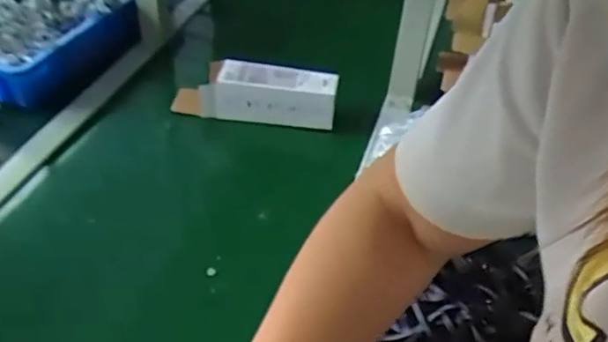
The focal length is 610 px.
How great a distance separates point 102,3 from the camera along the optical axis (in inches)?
40.60

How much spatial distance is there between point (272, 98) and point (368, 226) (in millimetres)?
520

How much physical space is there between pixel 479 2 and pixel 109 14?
0.64 metres

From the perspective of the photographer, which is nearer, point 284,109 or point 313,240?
point 313,240

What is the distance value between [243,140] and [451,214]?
1.937 feet

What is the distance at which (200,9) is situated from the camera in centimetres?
126.2

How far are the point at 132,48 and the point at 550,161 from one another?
96.8 centimetres

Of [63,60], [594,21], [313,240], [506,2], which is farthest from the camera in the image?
[63,60]

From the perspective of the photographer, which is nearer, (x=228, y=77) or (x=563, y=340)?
(x=563, y=340)

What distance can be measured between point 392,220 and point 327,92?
1.665ft

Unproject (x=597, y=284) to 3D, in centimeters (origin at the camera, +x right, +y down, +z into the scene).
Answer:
(10.5, 4.1, 21.7)

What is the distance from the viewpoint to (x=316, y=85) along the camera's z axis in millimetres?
900

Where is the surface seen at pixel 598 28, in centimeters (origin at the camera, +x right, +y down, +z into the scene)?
(11.0, -5.3, 22.7)

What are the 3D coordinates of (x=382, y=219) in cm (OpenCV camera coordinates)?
(5.3, 3.2, 40.6)

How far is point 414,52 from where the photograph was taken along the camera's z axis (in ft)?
3.08

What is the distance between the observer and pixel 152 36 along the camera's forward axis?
1.16 m

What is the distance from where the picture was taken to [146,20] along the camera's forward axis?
112.7 cm

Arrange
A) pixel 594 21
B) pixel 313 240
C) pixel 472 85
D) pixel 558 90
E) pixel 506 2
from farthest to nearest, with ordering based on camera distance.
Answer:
pixel 506 2 → pixel 313 240 → pixel 472 85 → pixel 558 90 → pixel 594 21

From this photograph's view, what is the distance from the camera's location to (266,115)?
914 millimetres

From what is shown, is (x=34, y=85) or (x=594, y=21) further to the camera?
(x=34, y=85)

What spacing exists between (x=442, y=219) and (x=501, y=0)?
59.5 cm

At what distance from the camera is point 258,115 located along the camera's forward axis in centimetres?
92.1

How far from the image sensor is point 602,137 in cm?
24.6
